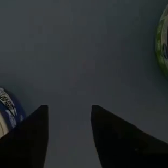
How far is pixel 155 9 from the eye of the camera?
132 mm

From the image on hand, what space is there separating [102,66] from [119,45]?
0.019 m

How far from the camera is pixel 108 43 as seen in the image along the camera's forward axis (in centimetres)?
13.8

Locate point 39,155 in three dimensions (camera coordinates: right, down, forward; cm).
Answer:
(-1.8, 3.0, 7.2)

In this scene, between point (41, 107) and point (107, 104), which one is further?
point (107, 104)

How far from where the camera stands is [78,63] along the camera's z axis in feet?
0.464

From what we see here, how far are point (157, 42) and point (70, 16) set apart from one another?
65 millimetres

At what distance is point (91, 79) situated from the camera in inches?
5.59

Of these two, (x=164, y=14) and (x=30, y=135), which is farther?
(x=164, y=14)

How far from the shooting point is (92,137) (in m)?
0.147

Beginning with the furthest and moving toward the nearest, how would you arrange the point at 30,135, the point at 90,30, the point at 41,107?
the point at 90,30 → the point at 41,107 → the point at 30,135

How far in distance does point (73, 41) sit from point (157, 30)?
57 millimetres

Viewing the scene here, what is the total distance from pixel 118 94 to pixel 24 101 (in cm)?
7.8

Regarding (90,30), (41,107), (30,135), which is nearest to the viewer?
(30,135)

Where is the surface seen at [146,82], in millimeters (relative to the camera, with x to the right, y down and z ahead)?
(44, -1, 139)

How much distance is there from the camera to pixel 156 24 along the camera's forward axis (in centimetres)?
13.3

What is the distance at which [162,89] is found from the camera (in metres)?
0.138

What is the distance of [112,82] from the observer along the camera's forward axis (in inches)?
5.54

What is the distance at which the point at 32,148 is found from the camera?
0.059 m

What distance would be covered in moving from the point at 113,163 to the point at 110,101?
0.068m

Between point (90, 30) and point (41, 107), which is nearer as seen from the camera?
point (41, 107)

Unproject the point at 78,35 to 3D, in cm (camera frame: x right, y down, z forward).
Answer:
(-0.4, -3.8, 13.9)

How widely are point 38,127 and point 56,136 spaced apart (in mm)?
84
